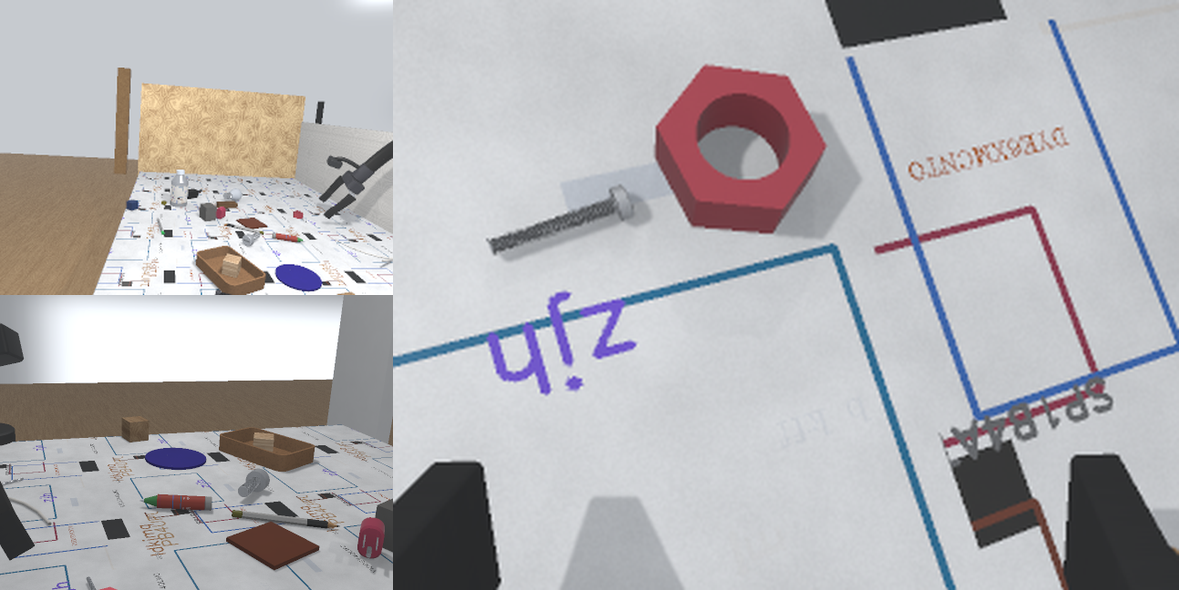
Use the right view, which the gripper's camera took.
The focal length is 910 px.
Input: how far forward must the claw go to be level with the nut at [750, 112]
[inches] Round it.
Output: I'd say 3 inches.
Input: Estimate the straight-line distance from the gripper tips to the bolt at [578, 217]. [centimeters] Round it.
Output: I'd put it at 9 centimeters.
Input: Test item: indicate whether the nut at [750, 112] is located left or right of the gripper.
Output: For the nut at [750, 112], it's left.
